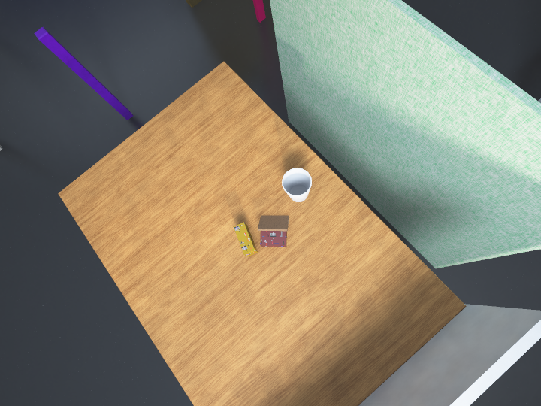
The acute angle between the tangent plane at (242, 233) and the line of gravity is 90 deg.
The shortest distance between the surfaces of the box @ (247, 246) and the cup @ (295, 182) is 15.5cm.
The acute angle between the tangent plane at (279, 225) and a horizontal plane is 42 deg.
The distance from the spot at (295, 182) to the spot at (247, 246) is 24.8cm.
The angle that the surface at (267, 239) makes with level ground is 0 deg.
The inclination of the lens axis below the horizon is 73 deg.
